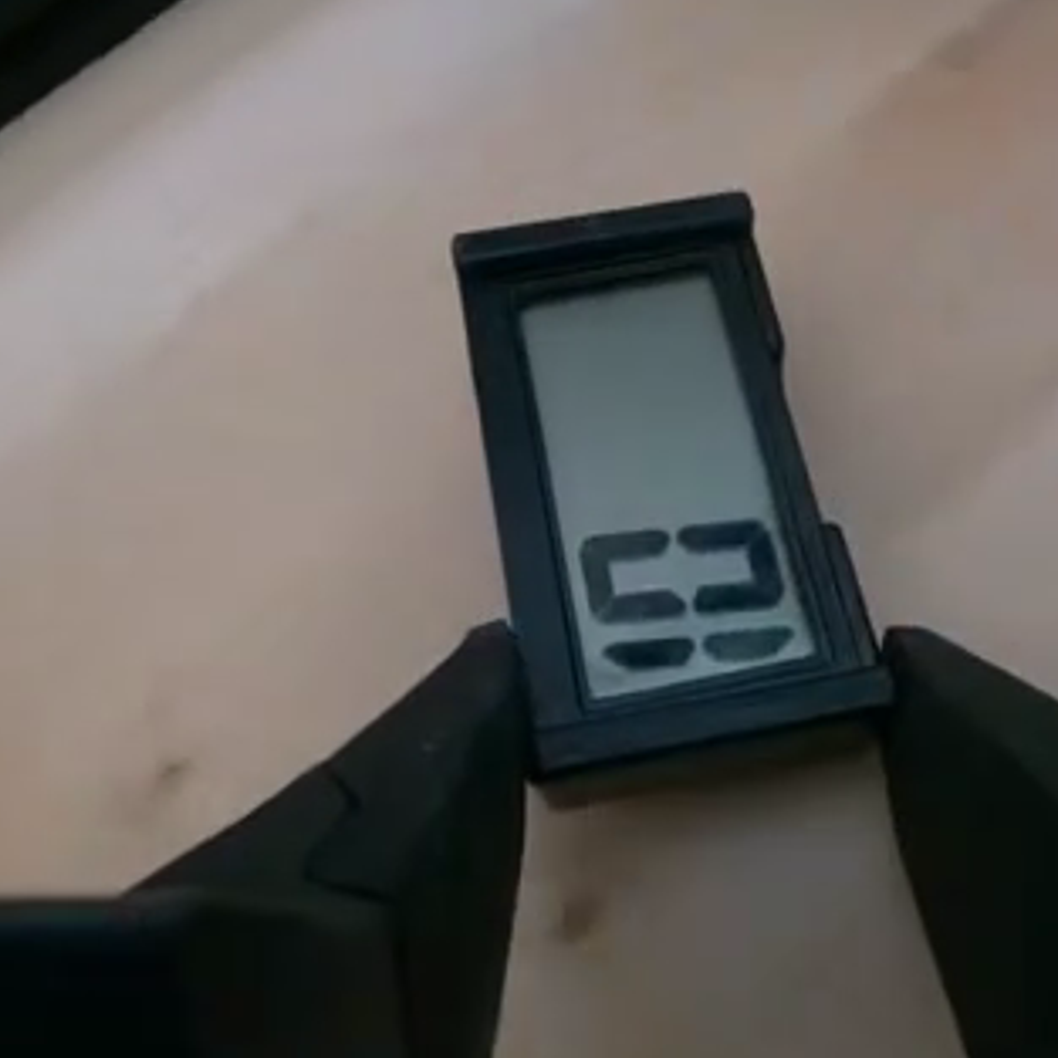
The width across the grey display works out to thirty millimetres.
Looking through the camera, the grey display is about one hundred five millimetres away.
